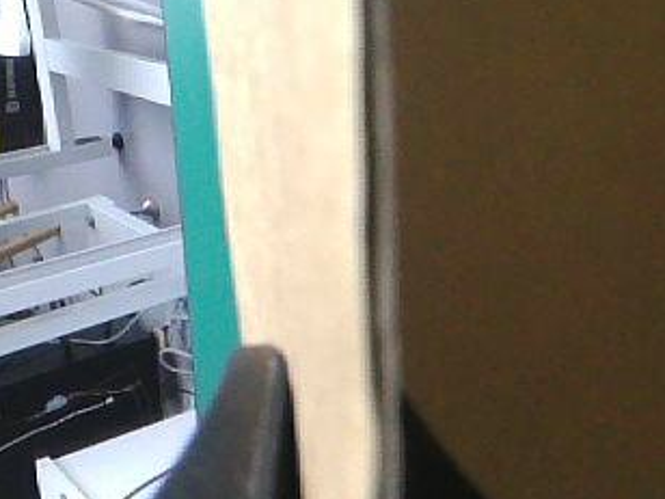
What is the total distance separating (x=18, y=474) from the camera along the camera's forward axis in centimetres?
259.8

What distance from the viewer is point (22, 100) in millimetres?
3459

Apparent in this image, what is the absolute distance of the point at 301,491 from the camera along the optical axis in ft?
0.336

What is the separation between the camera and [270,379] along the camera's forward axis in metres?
0.108

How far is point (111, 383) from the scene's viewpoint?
272.6 centimetres

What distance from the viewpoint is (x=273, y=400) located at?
0.103 meters

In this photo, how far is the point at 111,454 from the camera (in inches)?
89.93

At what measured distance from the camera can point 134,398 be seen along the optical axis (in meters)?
2.749

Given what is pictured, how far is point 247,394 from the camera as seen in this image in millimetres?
104
